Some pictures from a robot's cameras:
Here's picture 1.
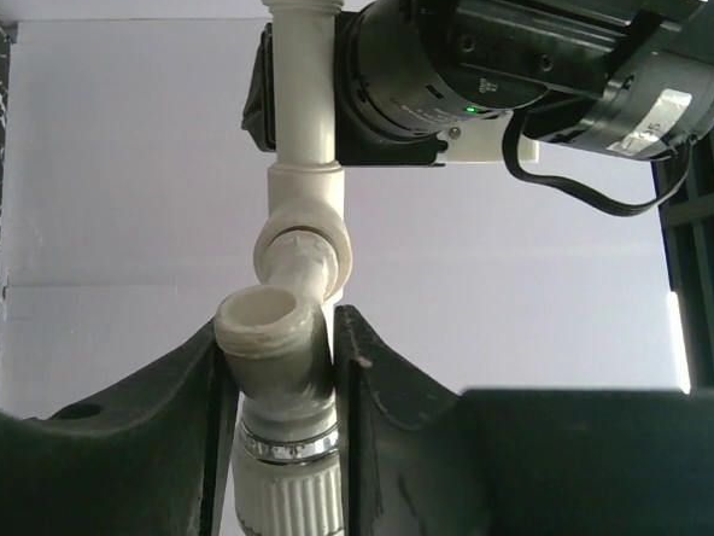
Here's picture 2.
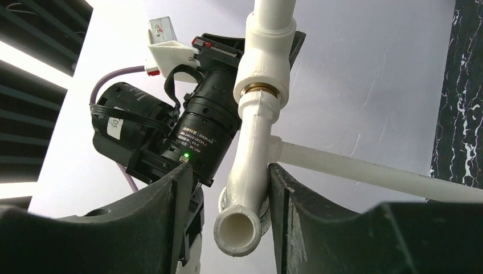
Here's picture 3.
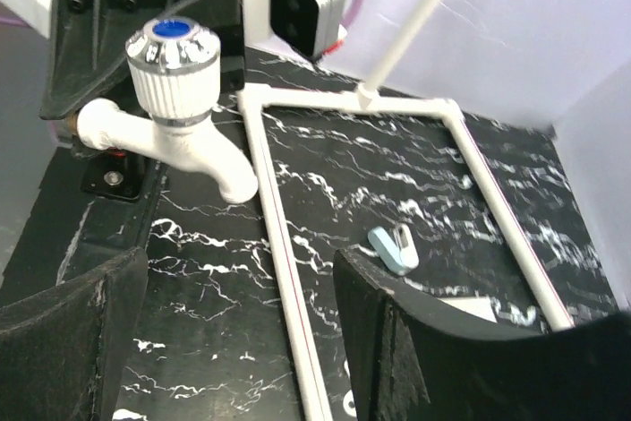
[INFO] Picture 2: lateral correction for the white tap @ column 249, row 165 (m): right by 0.011
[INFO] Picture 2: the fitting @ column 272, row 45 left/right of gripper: right
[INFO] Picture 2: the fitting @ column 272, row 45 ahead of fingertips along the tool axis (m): 0.064
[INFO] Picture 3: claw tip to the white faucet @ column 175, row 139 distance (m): 0.066
